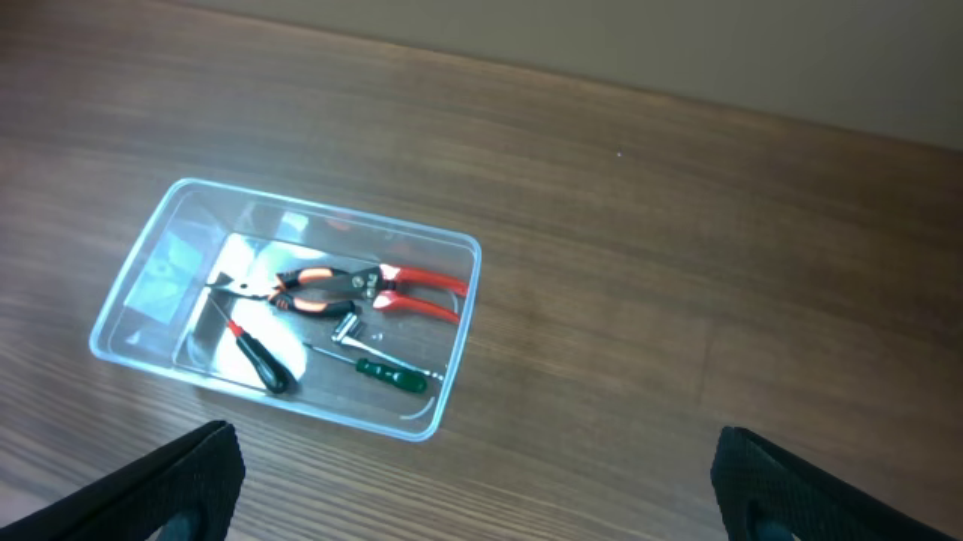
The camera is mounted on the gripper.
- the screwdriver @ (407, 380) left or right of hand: Left
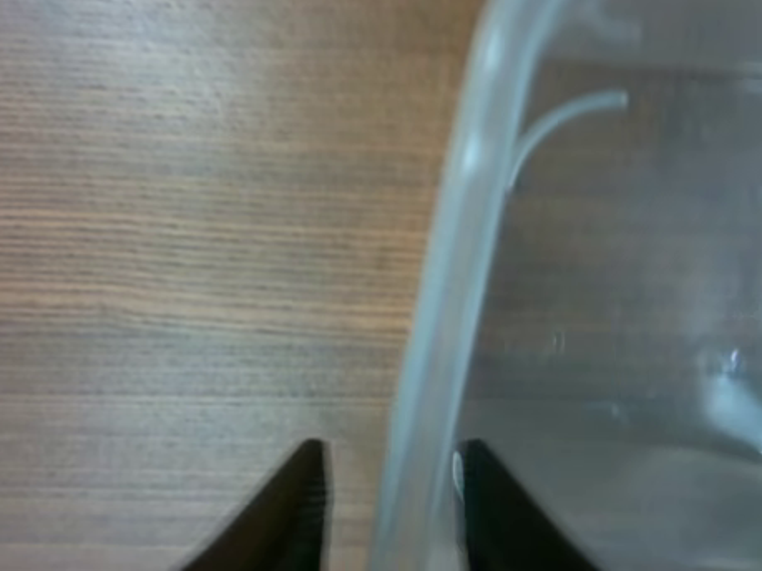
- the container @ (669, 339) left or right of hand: Right
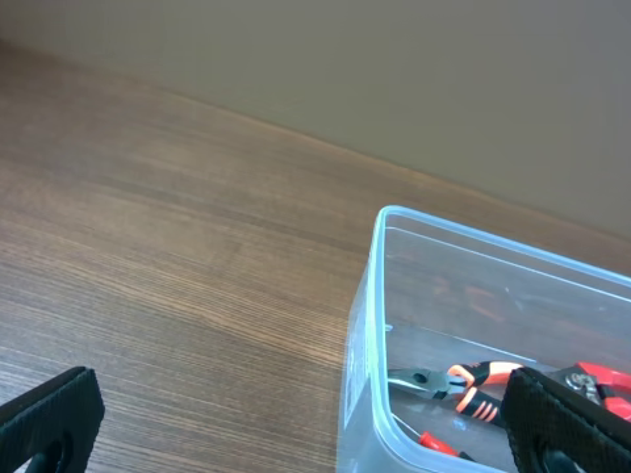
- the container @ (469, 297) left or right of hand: Right
